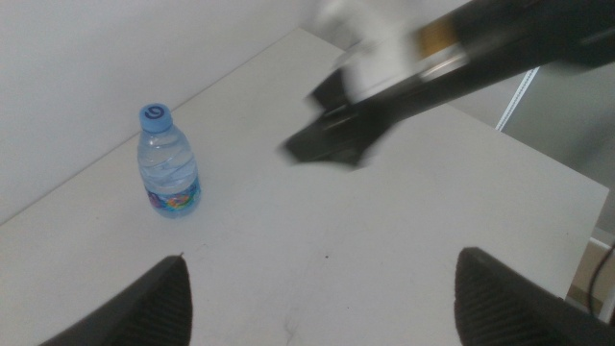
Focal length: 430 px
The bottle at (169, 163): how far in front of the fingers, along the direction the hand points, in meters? 0.360
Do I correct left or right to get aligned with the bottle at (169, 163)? left
